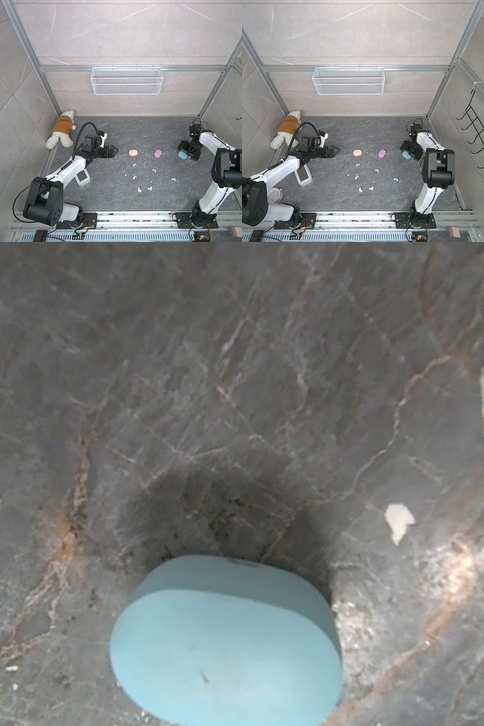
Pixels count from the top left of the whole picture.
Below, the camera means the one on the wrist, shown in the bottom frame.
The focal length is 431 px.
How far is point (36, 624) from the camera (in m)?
0.139
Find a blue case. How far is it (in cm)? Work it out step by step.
Pixel: (227, 649)
Endpoints: (115, 624), (342, 669)
Span in pixels = sqrt((342 - 115)**2 + (669 - 624)**2) = 231 px
Real span ~ 5.8 cm
Depth = focal length * real span / span in pixels = 431 * 5.8 / 231 = 10.8 cm
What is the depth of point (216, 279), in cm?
10.1
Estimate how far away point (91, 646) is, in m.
0.140
